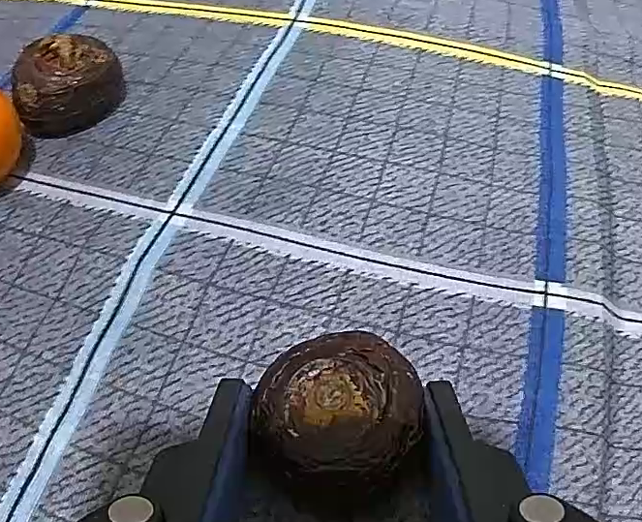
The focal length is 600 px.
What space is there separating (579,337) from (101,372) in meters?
0.117

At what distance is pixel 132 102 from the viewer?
19.7 centimetres

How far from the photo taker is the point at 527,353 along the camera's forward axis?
136 mm

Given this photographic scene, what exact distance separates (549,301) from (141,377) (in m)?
0.103

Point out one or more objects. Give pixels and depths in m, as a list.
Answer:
- checked cloth [628,168]: 0.177 m

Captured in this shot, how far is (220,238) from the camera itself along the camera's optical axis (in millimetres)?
159

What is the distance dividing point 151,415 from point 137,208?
65 millimetres

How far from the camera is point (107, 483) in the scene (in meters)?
0.117

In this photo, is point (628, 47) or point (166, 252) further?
point (628, 47)

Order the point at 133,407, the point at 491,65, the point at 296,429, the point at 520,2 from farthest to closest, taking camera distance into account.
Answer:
the point at 520,2 > the point at 491,65 > the point at 133,407 > the point at 296,429

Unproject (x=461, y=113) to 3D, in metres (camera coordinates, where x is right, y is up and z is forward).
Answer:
(0.047, 0.050, 0.193)

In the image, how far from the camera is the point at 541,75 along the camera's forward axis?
208 millimetres

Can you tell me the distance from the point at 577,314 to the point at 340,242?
0.214 feet

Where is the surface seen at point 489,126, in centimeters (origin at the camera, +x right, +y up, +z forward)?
(5.6, 4.5, 18.9)

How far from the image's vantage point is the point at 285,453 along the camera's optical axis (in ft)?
0.346

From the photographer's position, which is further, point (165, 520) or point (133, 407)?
point (133, 407)

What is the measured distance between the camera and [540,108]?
19.5 cm

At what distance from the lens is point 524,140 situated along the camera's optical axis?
0.185 meters
